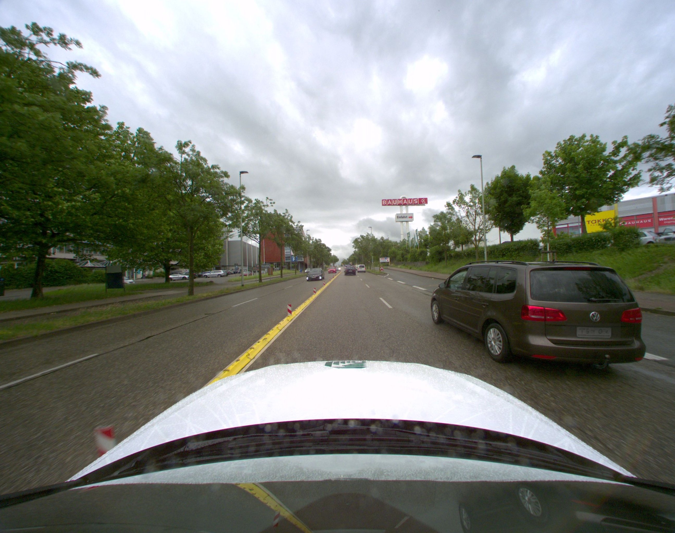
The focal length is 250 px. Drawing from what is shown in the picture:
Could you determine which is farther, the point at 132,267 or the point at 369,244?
the point at 369,244

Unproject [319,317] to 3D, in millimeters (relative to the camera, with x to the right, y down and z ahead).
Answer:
(-684, 1576, 7681)

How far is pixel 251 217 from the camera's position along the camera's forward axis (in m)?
25.5

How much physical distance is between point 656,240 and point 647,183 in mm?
10054

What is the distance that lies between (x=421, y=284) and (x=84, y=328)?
1793cm

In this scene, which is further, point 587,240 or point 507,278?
point 587,240

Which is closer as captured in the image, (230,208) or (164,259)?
(230,208)

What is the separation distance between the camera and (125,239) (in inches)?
703

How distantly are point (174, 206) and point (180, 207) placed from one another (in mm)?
963

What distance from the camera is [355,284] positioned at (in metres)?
21.6

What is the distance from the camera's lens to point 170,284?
90.1ft

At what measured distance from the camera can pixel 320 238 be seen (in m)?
64.2

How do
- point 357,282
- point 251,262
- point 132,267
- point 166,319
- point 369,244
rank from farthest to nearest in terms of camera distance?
1. point 369,244
2. point 251,262
3. point 132,267
4. point 357,282
5. point 166,319

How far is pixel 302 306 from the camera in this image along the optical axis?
949cm

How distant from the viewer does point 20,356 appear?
17.3 ft

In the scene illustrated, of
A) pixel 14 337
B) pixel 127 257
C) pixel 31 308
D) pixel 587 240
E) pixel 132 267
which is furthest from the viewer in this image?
pixel 132 267

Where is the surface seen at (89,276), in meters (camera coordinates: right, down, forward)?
(-44.87, 2.02, 44.86)

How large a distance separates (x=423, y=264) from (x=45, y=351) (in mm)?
47906

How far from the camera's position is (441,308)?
20.5 feet

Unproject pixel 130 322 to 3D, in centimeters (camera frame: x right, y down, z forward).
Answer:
(-729, 195, 869)

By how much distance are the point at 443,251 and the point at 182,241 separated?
3675 cm

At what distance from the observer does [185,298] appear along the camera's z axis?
14102mm

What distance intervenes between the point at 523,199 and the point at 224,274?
54543mm
